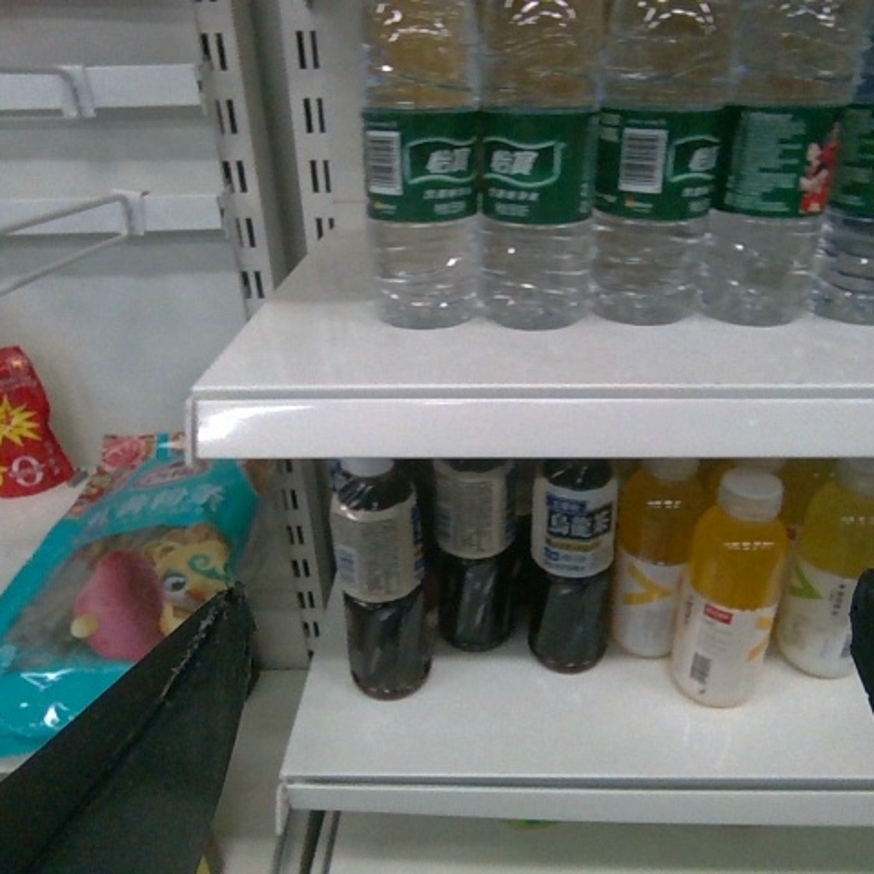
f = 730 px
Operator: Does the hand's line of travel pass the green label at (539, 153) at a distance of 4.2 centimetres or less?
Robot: Yep
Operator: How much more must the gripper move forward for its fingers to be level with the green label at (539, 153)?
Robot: It's 32.2 centimetres.
